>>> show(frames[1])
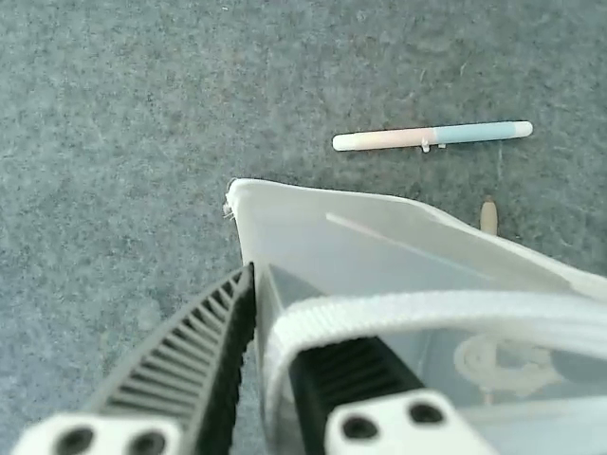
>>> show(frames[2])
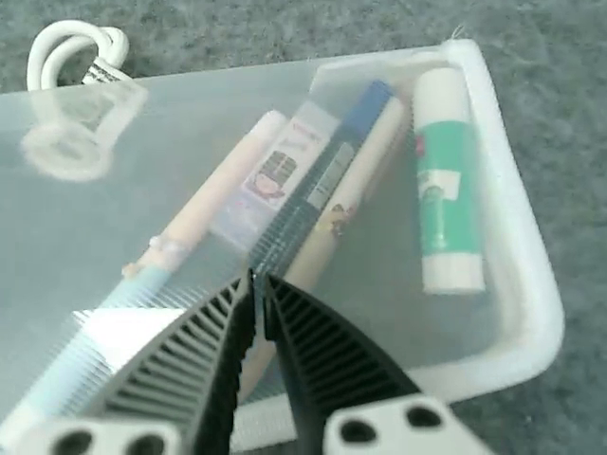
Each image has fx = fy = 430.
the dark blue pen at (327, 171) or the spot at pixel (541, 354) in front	The spot at pixel (541, 354).
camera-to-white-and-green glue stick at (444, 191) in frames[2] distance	15.1 cm.
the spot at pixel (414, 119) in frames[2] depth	16.1 cm.
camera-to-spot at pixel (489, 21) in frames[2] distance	16.9 cm.
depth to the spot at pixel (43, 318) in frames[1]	30.7 cm.
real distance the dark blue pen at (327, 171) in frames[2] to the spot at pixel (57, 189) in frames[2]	10.1 cm.
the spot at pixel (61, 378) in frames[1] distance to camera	29.9 cm.
